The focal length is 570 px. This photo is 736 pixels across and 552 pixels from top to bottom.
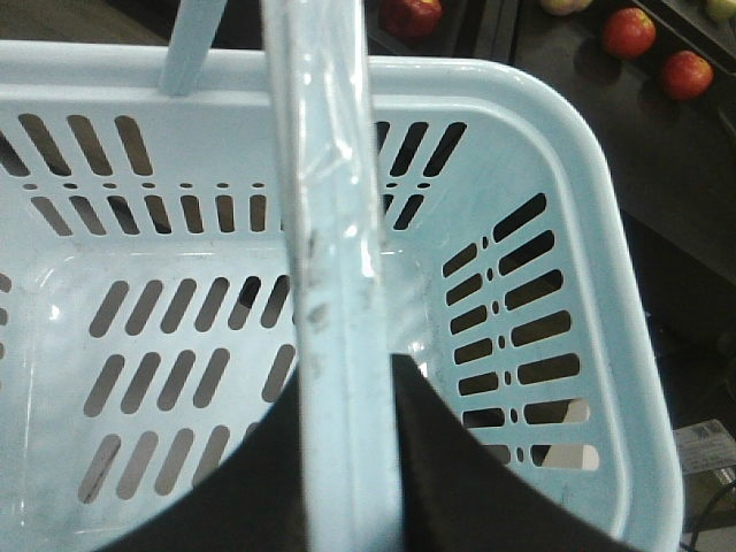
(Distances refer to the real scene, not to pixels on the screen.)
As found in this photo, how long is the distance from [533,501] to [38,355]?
292mm

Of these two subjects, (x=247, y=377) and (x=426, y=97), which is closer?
(x=426, y=97)

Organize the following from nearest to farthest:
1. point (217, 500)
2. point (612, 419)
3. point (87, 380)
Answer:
point (217, 500)
point (612, 419)
point (87, 380)

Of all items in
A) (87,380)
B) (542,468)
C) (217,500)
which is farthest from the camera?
(87,380)

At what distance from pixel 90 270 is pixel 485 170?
216 mm

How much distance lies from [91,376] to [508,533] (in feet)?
0.93

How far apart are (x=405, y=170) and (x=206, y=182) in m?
0.10

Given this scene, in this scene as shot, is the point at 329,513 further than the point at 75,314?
No

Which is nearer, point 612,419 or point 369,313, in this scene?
point 369,313

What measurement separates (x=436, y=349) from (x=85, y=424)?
189 mm

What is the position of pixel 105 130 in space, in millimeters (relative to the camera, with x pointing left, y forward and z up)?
(95, 218, 47)

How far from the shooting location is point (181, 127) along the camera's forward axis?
220mm

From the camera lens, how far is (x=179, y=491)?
11.44 inches

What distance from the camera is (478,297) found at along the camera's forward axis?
0.30 metres

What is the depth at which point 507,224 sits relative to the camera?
0.904 feet

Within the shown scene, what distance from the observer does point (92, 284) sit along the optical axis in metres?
0.31

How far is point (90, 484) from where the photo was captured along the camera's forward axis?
27.9 centimetres

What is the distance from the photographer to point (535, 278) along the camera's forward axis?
10.56 inches

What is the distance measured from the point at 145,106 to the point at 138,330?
14.7 cm

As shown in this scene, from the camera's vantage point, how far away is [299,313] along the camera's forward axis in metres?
0.08

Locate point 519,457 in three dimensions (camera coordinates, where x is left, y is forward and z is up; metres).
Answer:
(-0.076, 0.262, -0.093)

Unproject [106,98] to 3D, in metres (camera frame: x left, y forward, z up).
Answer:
(0.087, 0.201, 0.054)

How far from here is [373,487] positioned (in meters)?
0.08
